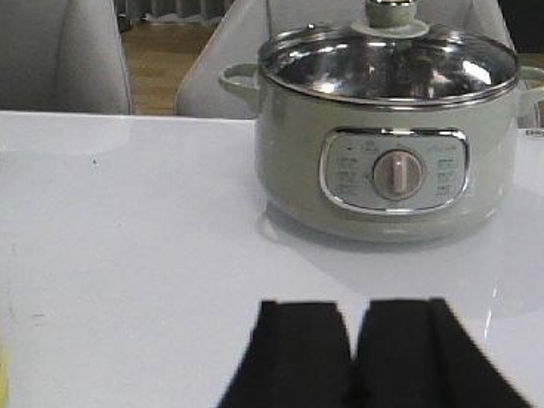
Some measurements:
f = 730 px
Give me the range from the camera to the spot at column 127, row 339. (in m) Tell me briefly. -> I'd estimate 0.537m.
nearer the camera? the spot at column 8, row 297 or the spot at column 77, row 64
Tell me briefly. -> The spot at column 8, row 297, it seems.
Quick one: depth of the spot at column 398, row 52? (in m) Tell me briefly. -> The depth is 0.621m.
